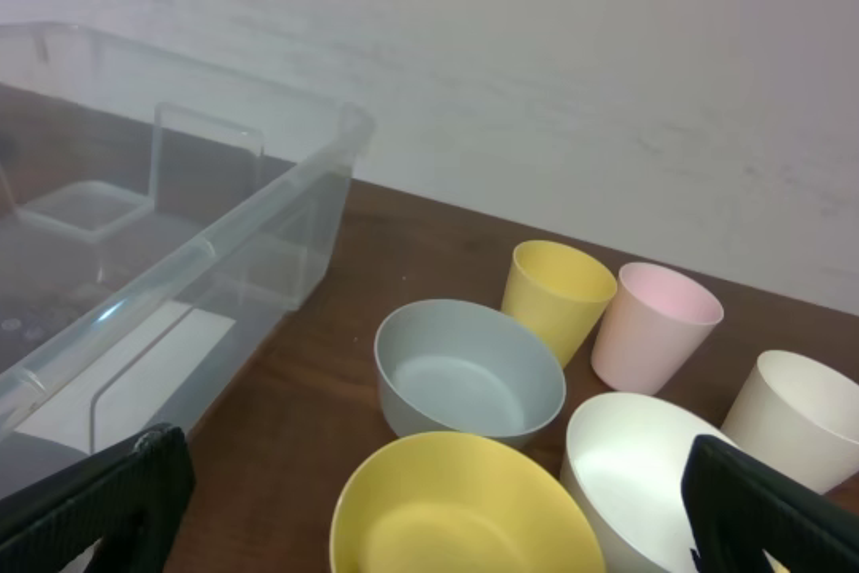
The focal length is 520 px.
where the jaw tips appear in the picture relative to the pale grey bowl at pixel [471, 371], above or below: below
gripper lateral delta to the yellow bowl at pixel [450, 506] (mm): 10 right
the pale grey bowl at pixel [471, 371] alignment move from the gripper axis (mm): 28 right, then 139 down
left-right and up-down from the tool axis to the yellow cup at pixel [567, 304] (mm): 88 right, then 81 down
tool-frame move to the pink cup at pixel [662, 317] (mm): 154 right, then 92 down, then 233 forward
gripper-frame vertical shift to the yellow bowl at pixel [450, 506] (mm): 148 down
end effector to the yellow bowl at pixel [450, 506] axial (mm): 127
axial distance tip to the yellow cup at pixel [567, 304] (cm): 23
